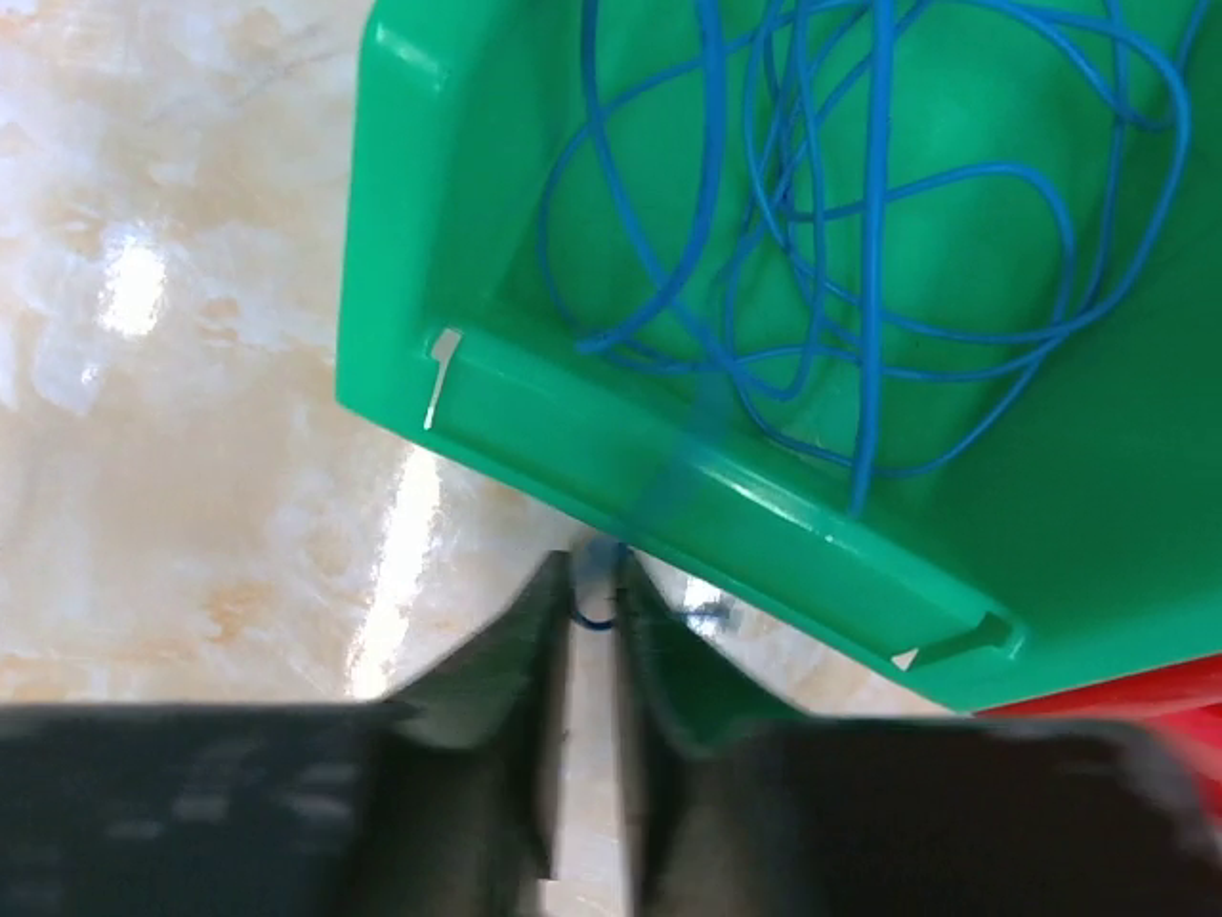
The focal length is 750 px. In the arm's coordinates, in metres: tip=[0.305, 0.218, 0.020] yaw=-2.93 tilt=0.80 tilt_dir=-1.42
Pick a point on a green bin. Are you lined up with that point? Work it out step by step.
Green bin: at (1045, 564)
Where the gripper would land if lowered vertically: (590, 560)
Gap right in the picture ≈ 0.066 m
Gap up in the picture ≈ 0.008 m
Picture right, in the arm's axes = (cos(yaw), sin(yaw)) = (cos(-2.93), sin(-2.93)) = (-0.978, -0.210)
Picture up, in the arm's axes = (-sin(yaw), cos(yaw)) = (0.210, -0.978)
Move = gap right × picture right + gap up × picture up = 0.066 × (-0.978, -0.210) + 0.008 × (0.210, -0.978) = (-0.063, -0.022) m
Goal = tip + move = (0.305, 0.218) + (-0.063, -0.022) = (0.242, 0.196) m
Length of the move = √((-0.063)² + (-0.022)²) = 0.067 m
Lined up (within 0.02 m)? 0.067 ≥ 0.02, so no
